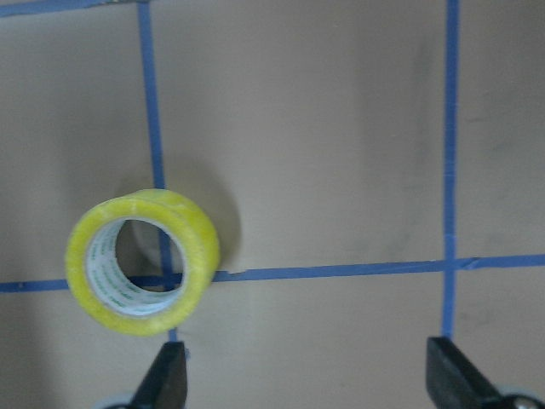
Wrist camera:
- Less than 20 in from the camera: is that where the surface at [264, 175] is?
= yes
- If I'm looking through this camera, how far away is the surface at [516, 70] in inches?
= 12.1
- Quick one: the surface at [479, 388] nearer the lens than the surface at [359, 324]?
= yes
